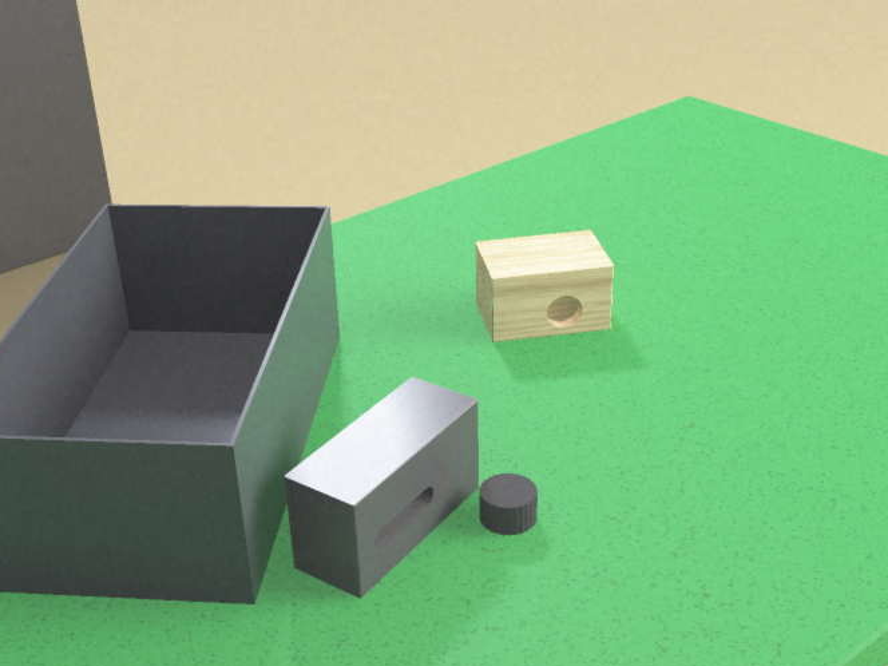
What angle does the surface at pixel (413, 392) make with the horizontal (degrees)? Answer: 0
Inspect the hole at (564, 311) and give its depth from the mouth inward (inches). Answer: 0.3
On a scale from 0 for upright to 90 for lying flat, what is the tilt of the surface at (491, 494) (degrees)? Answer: 89
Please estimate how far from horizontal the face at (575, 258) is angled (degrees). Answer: 0
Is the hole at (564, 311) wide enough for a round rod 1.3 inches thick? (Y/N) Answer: N
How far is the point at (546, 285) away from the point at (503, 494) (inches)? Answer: 7.3
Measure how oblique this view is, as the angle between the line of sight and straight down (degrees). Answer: 60
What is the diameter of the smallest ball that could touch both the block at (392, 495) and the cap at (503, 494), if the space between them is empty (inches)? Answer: 0.4
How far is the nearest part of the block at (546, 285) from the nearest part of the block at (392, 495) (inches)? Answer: 5.3
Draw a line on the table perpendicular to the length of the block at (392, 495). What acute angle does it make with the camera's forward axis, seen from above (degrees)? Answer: 56
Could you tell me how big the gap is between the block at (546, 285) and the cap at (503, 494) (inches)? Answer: 6.2
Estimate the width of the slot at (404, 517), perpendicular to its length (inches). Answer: 0.4
